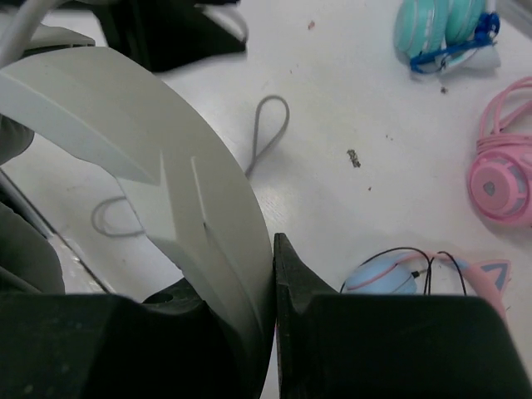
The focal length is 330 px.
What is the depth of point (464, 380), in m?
0.03
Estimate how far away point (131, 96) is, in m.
0.08
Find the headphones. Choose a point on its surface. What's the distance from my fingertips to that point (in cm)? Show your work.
Where the fingertips would meet: pixel (260, 239), depth ≈ 14.9 cm
Headphones: pixel (440, 32), depth ≈ 42.1 cm
Ahead = object depth − fingertip depth = 42.1 − 14.9 = 27.2 cm
Right of the fingertips ≈ 22.5 cm
Down from the fingertips ≈ -23.4 cm
Straight-line distance = √(ahead² + right² + down²) = √(27.2² + 22.5² + (-23.4)²) = 42.4 cm
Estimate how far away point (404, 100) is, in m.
0.48
